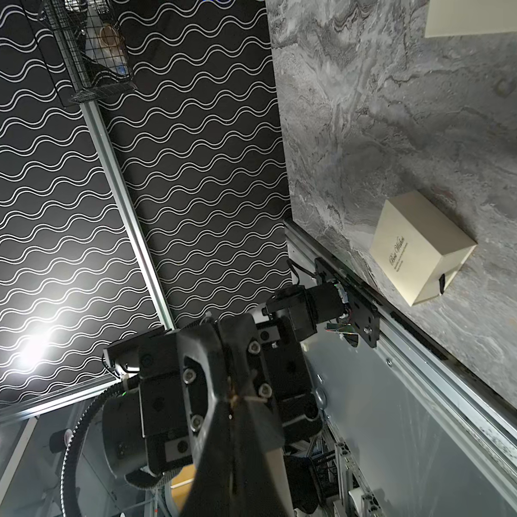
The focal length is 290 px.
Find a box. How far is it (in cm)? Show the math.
Location: (421, 248)
Opposite edges: (388, 277), (443, 214)
Size in pixels = sqrt((443 - 388)^2 + (277 - 214)^2) = 84 px
Physical size: about 8.1 cm
Distance from the camera = focal length * physical size / size in pixels = 290 * 8.1 / 84 = 28.0 cm
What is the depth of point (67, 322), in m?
0.761
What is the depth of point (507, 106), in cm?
20.2
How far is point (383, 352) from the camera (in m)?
0.448
